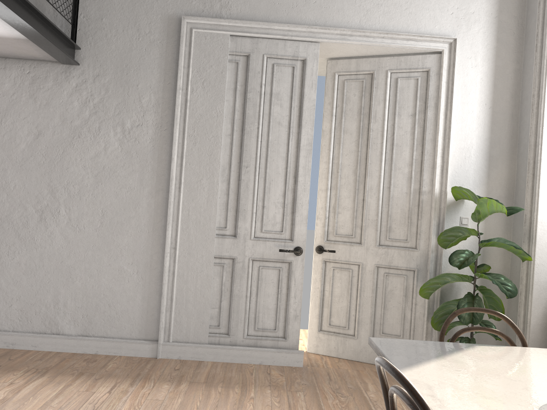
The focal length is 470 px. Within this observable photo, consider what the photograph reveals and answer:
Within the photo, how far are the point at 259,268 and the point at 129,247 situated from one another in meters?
1.14

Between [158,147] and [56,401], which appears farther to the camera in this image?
[158,147]

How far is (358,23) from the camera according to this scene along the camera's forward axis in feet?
13.5

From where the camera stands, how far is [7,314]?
4.03m

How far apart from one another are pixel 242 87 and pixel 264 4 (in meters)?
0.74

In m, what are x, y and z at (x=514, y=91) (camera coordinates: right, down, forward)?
(2.11, -1.04, 4.15)

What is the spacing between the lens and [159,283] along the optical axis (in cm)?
407

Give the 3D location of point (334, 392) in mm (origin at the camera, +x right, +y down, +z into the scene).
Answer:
(451, 1365, 3521)

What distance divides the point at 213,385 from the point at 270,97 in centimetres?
241

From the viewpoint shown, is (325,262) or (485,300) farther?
(325,262)

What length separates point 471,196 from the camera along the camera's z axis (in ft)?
12.8

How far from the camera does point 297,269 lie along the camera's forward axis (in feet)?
13.5

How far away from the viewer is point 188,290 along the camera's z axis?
407 cm

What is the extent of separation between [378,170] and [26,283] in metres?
3.23

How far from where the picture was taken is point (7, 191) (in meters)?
4.04

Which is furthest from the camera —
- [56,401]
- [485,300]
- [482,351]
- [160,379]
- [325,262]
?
[325,262]

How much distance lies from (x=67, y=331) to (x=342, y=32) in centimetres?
349

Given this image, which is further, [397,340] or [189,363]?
[189,363]

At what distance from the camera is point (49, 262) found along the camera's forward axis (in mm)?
4043

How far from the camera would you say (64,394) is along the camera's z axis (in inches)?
124

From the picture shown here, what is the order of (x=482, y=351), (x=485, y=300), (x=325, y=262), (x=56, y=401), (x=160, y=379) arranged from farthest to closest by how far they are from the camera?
(x=325, y=262), (x=485, y=300), (x=160, y=379), (x=56, y=401), (x=482, y=351)

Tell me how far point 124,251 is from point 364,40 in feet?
9.06

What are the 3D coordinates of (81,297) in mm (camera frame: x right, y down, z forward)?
(-1641, 757, 4049)
